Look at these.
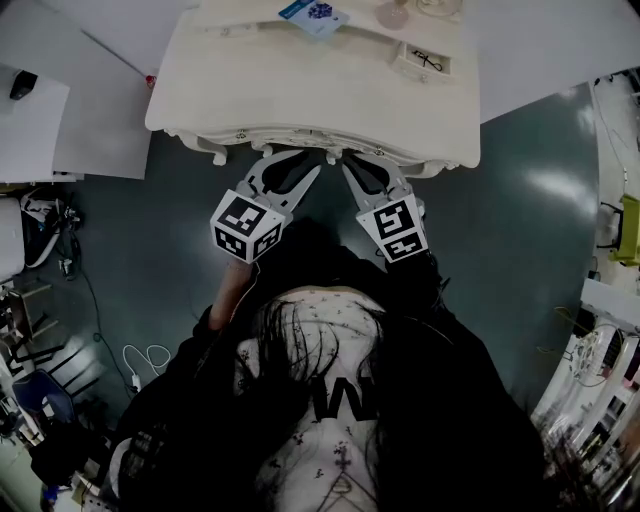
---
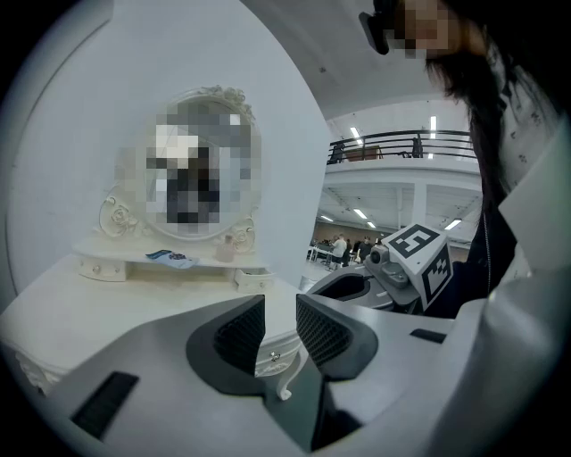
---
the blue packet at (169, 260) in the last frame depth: 13.4 in
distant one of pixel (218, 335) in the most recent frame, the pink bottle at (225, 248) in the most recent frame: the pink bottle at (225, 248) in the most recent frame
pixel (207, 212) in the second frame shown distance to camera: 21.1 in
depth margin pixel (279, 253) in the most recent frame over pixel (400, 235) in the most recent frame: 27.7 in
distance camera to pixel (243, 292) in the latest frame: 18.3 in
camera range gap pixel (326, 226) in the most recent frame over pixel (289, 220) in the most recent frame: 190.7 in
